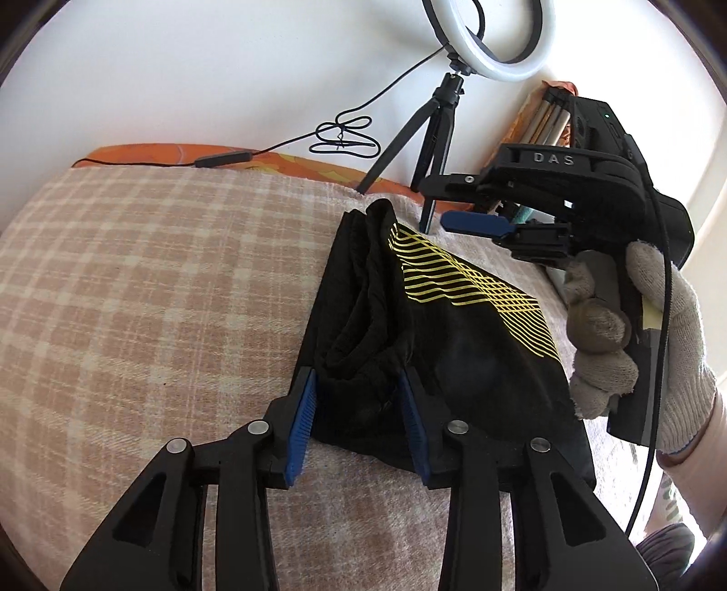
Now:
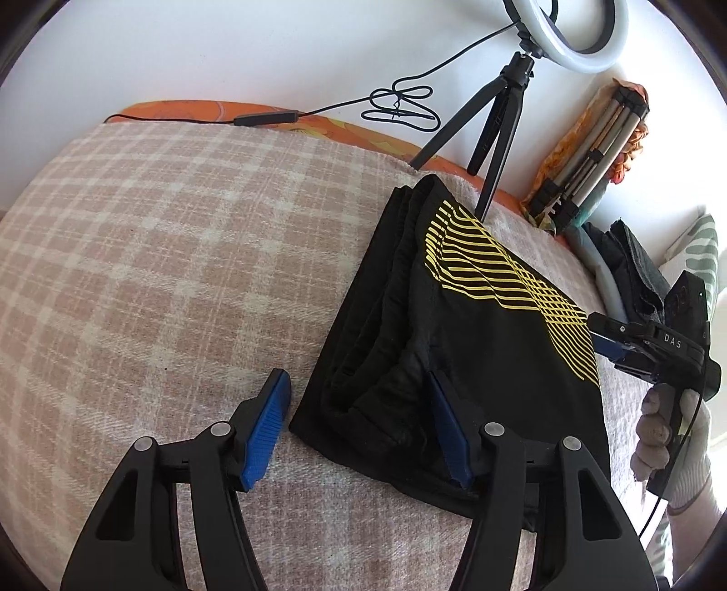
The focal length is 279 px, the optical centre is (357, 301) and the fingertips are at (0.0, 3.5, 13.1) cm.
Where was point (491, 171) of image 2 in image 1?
[430, 186]
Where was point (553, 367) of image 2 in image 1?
[510, 349]
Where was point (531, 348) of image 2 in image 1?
[487, 335]
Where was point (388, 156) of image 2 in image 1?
[336, 185]
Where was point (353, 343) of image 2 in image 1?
[331, 344]
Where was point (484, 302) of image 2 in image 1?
[435, 303]
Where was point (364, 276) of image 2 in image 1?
[328, 292]
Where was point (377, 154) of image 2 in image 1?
[325, 184]
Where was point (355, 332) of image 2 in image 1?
[331, 336]
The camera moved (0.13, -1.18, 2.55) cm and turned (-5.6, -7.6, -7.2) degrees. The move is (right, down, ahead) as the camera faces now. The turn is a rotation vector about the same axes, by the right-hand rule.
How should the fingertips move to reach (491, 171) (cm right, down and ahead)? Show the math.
Same point in image 1: (430, 186)
Lens distortion: too large to triangulate
Estimated depth: about 23.9 cm
Right of the camera: about 13.6 cm
Down from the camera: about -13.2 cm
Offset = (right, down, depth) - fingertips = (13.6, -13.2, 23.9) - (0.0, 3.5, 13.1) = (13.6, -16.7, 10.8) cm
Between the fingers? no
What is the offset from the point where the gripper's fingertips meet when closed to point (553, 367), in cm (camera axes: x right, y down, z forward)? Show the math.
Same point in image 1: (510, 349)
Lens distortion: too large to triangulate
Estimated depth: about 17.2 cm
Right of the camera: about 15.1 cm
Down from the camera: about 5.1 cm
Offset = (right, down, depth) - fingertips = (15.1, 5.1, 17.2) - (0.0, 3.5, 13.1) = (15.1, 1.6, 4.1) cm
Between the fingers? no
